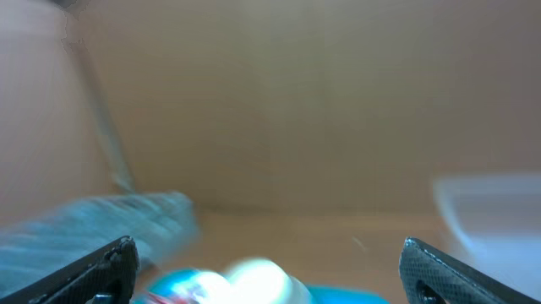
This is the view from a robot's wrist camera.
is point (102, 73) more distant from the lens than point (240, 158)
Yes or no?
=> Yes
Would point (526, 137) be more than 8 inches from the camera in this shot? Yes or no?
=> Yes
between point (51, 114) and point (178, 32) which is further from camera
=> Point (51, 114)
Tell me how far it is between point (102, 73) and point (178, 32). Round it.
=> 15 inches
Point (481, 288) vs point (248, 260): is the first one nearer the camera? Yes or no?
=> Yes
What's the 3D distance point (526, 137) to point (248, 260)? Round it.
=> 22 inches
How far would I have to move to get from point (481, 288) to point (51, 114) in a straight line? Round it.
=> 43 inches
